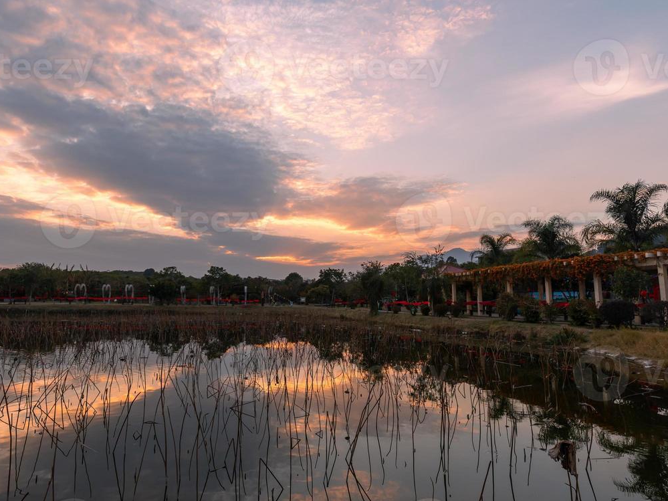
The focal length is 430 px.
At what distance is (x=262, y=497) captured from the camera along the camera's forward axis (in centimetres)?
580

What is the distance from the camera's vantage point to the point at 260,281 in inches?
2343

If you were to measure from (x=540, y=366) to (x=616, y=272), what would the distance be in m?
8.33

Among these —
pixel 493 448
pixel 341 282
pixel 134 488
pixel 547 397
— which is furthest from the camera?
pixel 341 282

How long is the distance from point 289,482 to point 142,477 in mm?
2136

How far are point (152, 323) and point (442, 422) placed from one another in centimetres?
2177

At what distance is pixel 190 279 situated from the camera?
57.6 meters

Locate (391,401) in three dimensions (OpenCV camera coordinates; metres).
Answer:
(1.33, 3.67, 10.82)

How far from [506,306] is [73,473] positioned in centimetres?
2232

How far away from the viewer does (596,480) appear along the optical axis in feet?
22.9

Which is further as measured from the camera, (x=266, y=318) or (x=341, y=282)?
(x=341, y=282)

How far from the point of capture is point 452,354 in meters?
18.1

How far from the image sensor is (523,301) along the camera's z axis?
2367cm

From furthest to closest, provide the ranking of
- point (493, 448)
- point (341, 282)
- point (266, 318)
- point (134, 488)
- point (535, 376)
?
point (341, 282) → point (266, 318) → point (535, 376) → point (493, 448) → point (134, 488)

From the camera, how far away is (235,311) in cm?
3667

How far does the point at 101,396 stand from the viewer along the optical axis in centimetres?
1000

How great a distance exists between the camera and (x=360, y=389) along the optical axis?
11792 millimetres

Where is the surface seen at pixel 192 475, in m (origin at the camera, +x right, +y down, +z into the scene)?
(-2.15, 3.37, 6.35)

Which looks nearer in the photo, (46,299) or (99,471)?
(99,471)

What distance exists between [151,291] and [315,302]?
2032cm

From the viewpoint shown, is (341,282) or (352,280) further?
(341,282)

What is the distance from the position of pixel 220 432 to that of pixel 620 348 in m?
14.1

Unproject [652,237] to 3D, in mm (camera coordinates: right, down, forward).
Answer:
(20813, -882, 30970)
